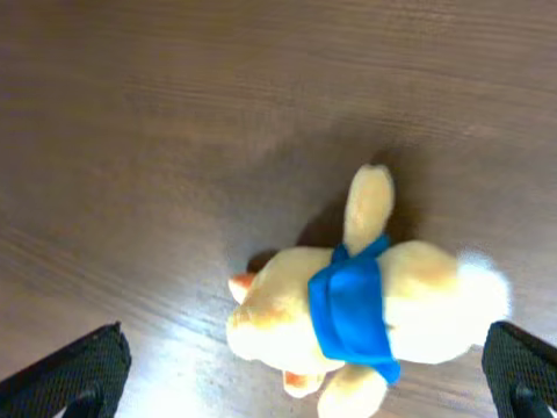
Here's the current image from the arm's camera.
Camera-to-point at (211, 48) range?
approximately 8.8 inches
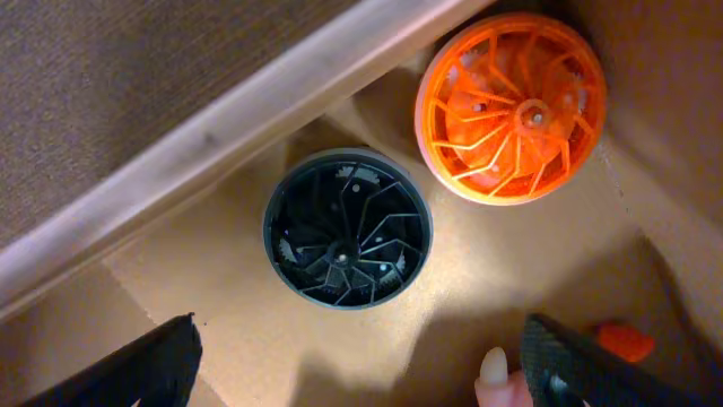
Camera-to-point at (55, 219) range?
approximately 5.5 inches
